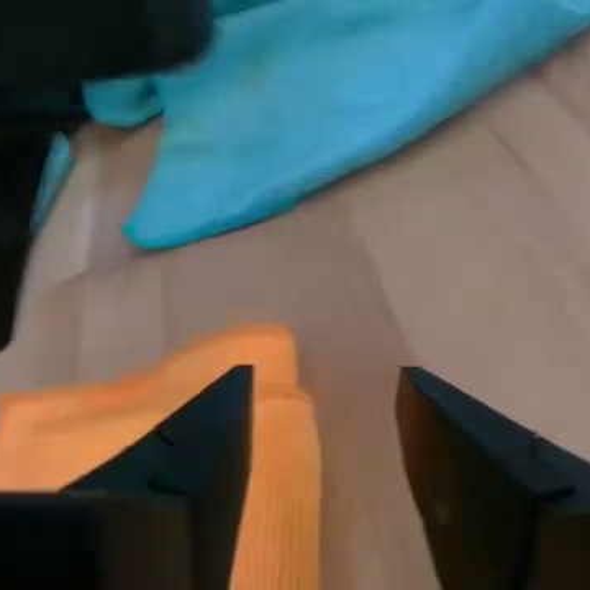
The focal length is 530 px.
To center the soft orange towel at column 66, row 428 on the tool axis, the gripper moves 9.9cm left and 6.7cm down.
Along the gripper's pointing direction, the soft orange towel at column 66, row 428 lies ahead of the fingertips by 8.7cm.
